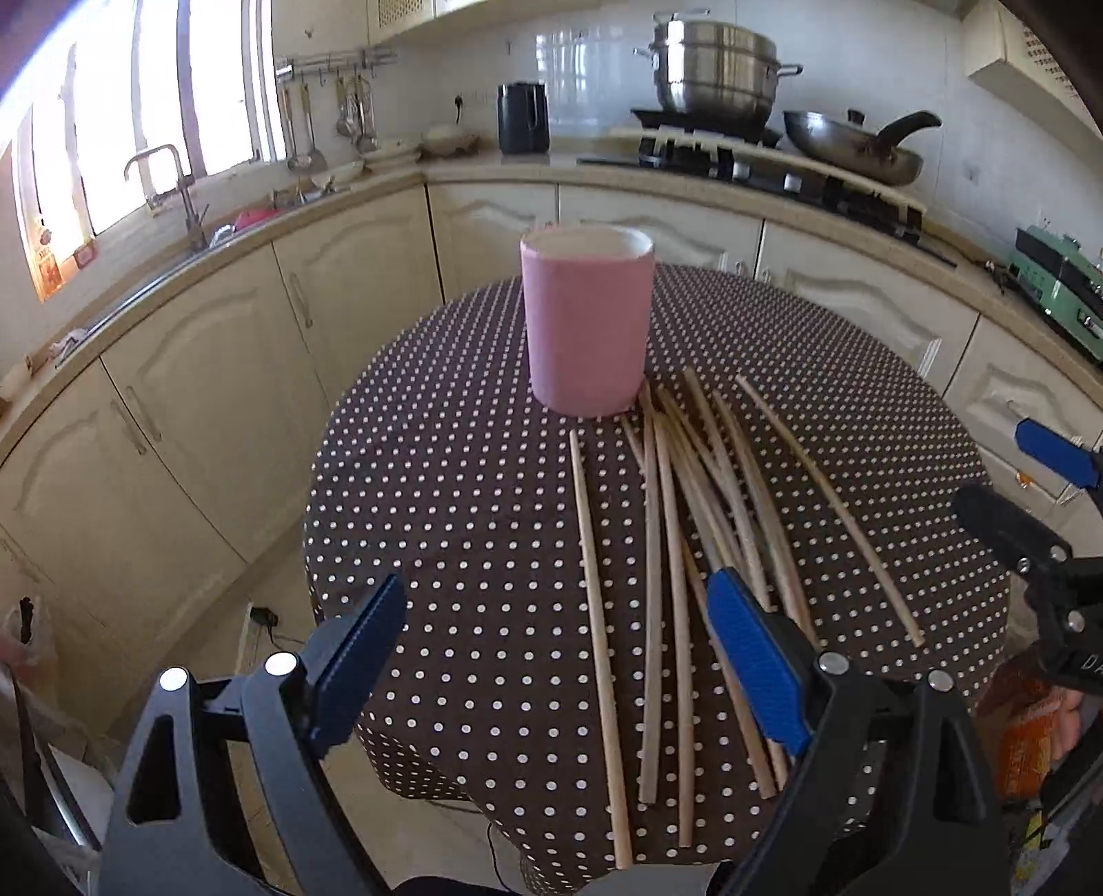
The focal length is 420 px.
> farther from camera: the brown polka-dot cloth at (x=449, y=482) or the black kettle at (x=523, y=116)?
The black kettle
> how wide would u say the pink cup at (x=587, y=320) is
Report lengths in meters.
0.081 meters
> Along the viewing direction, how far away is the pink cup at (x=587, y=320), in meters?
0.243 meters
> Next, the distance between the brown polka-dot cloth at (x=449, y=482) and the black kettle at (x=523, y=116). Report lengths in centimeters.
106.6 centimeters
